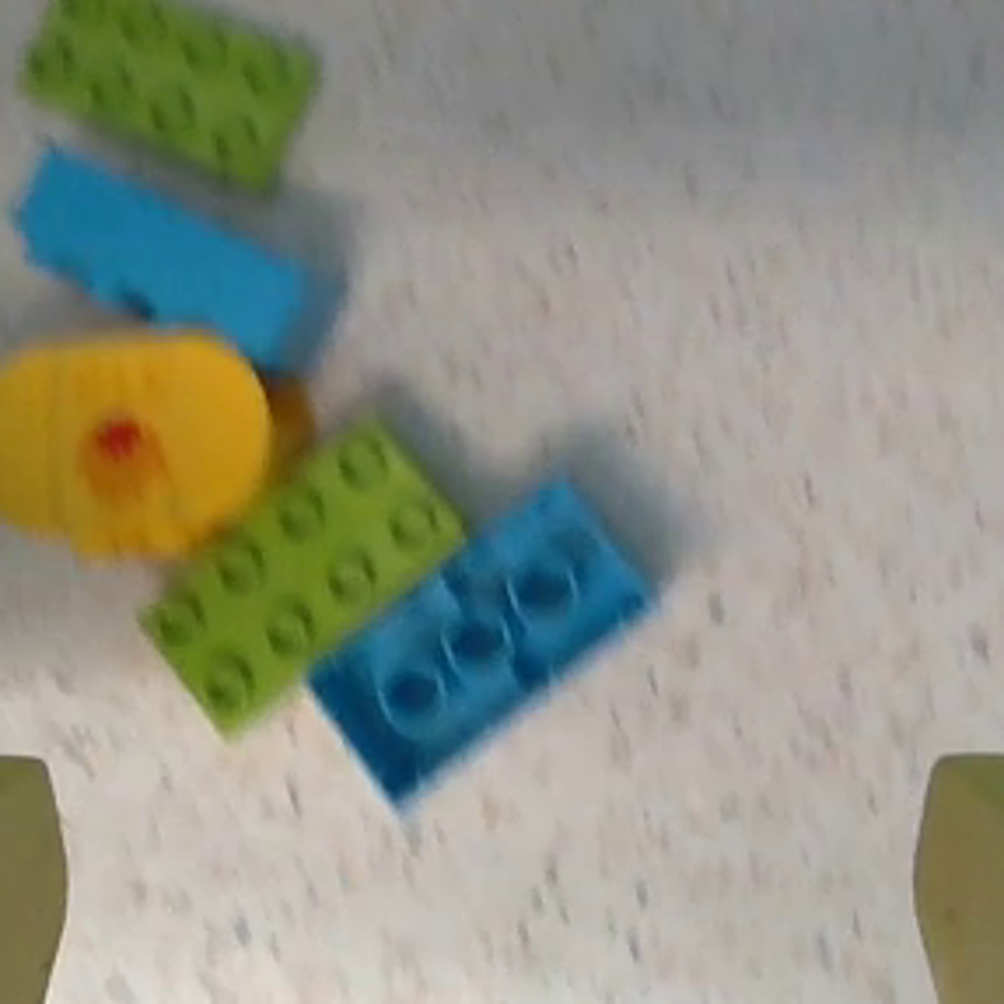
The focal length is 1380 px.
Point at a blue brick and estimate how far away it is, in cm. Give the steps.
Location: (543, 589)
Edge pixels: (351, 739), (606, 537)
Size in the image = √((606 − 351)² + (739 − 537)²) = 325 px
True size ≈ 6.2 cm
Depth = focal length × true size / size in the image = 1380 × 6.2 / 325 = 26.3 cm
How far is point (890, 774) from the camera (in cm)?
26.4
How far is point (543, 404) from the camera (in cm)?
28.6
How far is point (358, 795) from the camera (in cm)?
28.1
